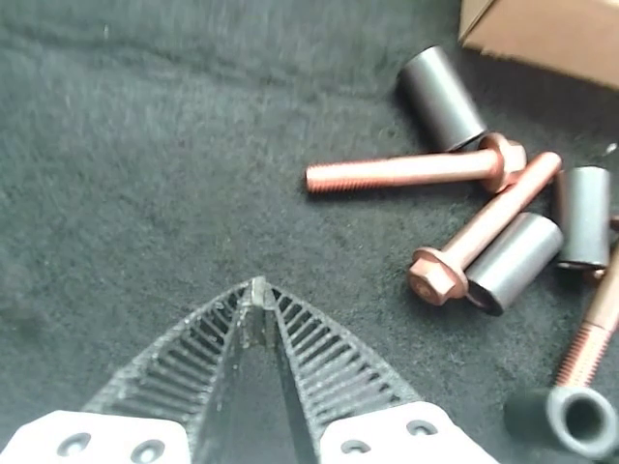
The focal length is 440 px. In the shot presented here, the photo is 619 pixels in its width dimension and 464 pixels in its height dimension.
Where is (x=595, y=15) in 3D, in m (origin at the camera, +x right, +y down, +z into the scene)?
(0.099, -0.071, 0.147)

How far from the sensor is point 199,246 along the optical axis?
0.468ft

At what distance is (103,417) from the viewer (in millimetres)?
76

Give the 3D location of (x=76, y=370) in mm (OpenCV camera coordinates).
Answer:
(-66, 42, 130)

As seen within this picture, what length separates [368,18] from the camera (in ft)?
0.559

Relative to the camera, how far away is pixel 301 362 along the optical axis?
9.6cm

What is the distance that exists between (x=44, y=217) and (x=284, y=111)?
0.280 ft

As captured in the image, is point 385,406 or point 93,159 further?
point 93,159

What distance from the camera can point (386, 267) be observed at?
15.3cm

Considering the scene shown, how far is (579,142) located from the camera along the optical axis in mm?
176

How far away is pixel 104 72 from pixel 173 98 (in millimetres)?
24

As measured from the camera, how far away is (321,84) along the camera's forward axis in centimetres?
16.2

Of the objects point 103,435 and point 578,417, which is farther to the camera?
point 578,417

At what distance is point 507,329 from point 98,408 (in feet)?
0.435

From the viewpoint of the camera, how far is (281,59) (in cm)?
16.1

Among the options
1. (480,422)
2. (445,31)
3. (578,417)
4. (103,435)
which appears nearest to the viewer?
(103,435)

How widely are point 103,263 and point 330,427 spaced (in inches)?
3.64

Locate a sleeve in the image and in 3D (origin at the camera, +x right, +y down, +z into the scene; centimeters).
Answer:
[439,96], at (4.8, -4.5, 15.3)

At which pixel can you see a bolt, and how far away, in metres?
(407, 171), 0.151 metres
